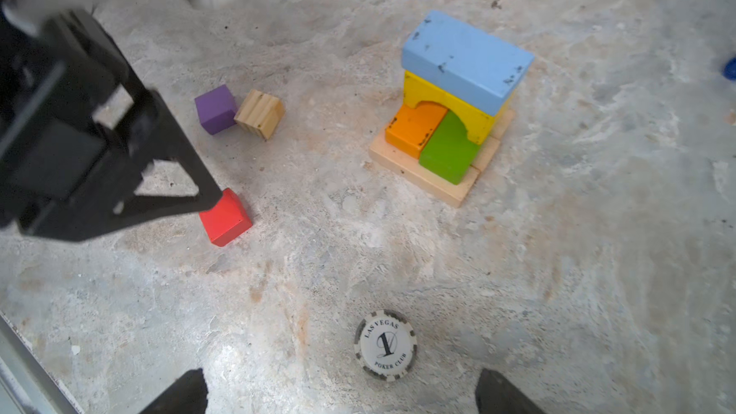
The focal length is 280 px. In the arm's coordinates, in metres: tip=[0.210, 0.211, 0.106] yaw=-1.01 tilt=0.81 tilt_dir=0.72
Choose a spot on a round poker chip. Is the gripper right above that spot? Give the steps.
Round poker chip: at (385, 345)
Where the gripper would land: (359, 360)
Gap right in the picture ≈ 0.017 m
Gap up in the picture ≈ 0.008 m
Picture right, in the arm's axes = (cos(yaw), sin(yaw)) = (cos(-1.01), sin(-1.01)) = (0.532, -0.847)
Picture up, in the arm's axes = (-sin(yaw), cos(yaw)) = (0.847, 0.532)
Move = gap right × picture right + gap up × picture up = 0.017 × (0.532, -0.847) + 0.008 × (0.847, 0.532) = (0.016, -0.010) m
Goal = tip + move = (0.210, 0.211) + (0.016, -0.010) = (0.226, 0.201) m
Length of the move = √(0.016² + (-0.010)²) = 0.019 m
Lined up (within 0.02 m)? 0.019 < 0.02, so yes
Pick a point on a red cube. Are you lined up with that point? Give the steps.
Red cube: at (226, 221)
Where the gripper would land: (359, 360)
Gap right in the picture ≈ -0.095 m
Gap up in the picture ≈ 0.089 m
Picture right, in the arm's axes = (cos(yaw), sin(yaw)) = (cos(-1.01), sin(-1.01)) = (0.532, -0.847)
Picture up, in the arm's axes = (-sin(yaw), cos(yaw)) = (0.847, 0.532)
Move = gap right × picture right + gap up × picture up = -0.095 × (0.532, -0.847) + 0.089 × (0.847, 0.532) = (0.025, 0.128) m
Goal = tip + move = (0.210, 0.211) + (0.025, 0.128) = (0.235, 0.339) m
Length of the move = √(0.025² + 0.128²) = 0.130 m
Lined up (within 0.02 m)? 0.130 ≥ 0.02, so no
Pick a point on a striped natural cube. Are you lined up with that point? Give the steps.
Striped natural cube: at (259, 114)
Where the gripper would land: (359, 360)
Gap right in the picture ≈ -0.075 m
Gap up in the picture ≈ 0.174 m
Picture right, in the arm's axes = (cos(yaw), sin(yaw)) = (cos(-1.01), sin(-1.01)) = (0.532, -0.847)
Picture up, in the arm's axes = (-sin(yaw), cos(yaw)) = (0.847, 0.532)
Move = gap right × picture right + gap up × picture up = -0.075 × (0.532, -0.847) + 0.174 × (0.847, 0.532) = (0.107, 0.156) m
Goal = tip + move = (0.210, 0.211) + (0.107, 0.156) = (0.317, 0.367) m
Length of the move = √(0.107² + 0.156²) = 0.189 m
Lined up (within 0.02 m)? 0.189 ≥ 0.02, so no
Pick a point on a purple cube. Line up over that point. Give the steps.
Purple cube: at (215, 104)
Where the gripper would land: (359, 360)
Gap right in the picture ≈ -0.116 m
Gap up in the picture ≈ 0.188 m
Picture right, in the arm's axes = (cos(yaw), sin(yaw)) = (cos(-1.01), sin(-1.01)) = (0.532, -0.847)
Picture up, in the arm's axes = (-sin(yaw), cos(yaw)) = (0.847, 0.532)
Move = gap right × picture right + gap up × picture up = -0.116 × (0.532, -0.847) + 0.188 × (0.847, 0.532) = (0.098, 0.198) m
Goal = tip + move = (0.210, 0.211) + (0.098, 0.198) = (0.308, 0.409) m
Length of the move = √(0.098² + 0.198²) = 0.221 m
Lined up already (within 0.02 m)? 0.221 ≥ 0.02, so no
